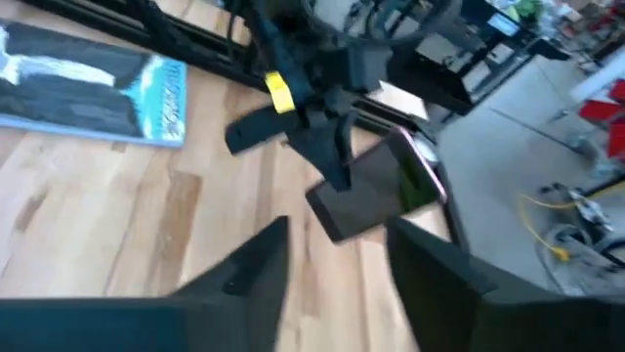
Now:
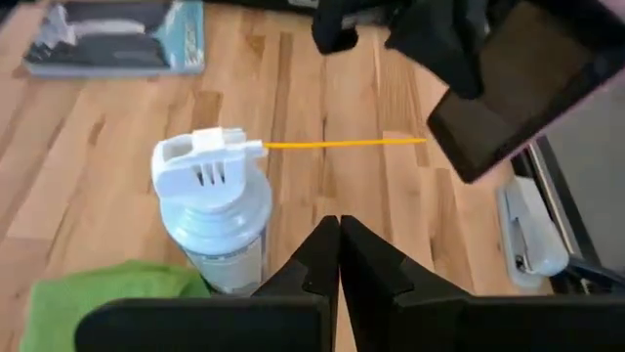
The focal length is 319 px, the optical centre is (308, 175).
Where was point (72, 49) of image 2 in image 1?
[12, 89]
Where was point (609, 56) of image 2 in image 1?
moved
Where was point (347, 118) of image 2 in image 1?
hidden
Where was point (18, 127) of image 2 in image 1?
out of view
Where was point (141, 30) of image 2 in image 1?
[109, 83]
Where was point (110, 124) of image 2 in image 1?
[54, 202]
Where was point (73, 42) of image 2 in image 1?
[14, 79]
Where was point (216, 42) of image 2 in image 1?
[197, 113]
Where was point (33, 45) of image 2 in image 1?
out of view
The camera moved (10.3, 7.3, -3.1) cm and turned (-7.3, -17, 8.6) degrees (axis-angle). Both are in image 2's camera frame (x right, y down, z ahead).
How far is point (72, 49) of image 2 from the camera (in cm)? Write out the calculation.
In image 1: (12, 89)
Lens distortion: small
Without the rotation = (12, 89) rotated by (7.3, 17, -8.6) degrees = (138, 97)
Shift in x = 138 − 72 = 66 px
Pixels from centre = 138 − 308 = -170 px
Depth = (focal length × move right − pixels from centre × move ahead) ÷ shift = (319 × 10.3 − (-170) × (-3.1)) ÷ 66 = (3285.7 − 527) ÷ 66 = 2758.7 ÷ 66 = 41.8 cm
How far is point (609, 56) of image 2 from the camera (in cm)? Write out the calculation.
In image 1: it moved, so can't triangulate
Depth ≈ 15.6 cm
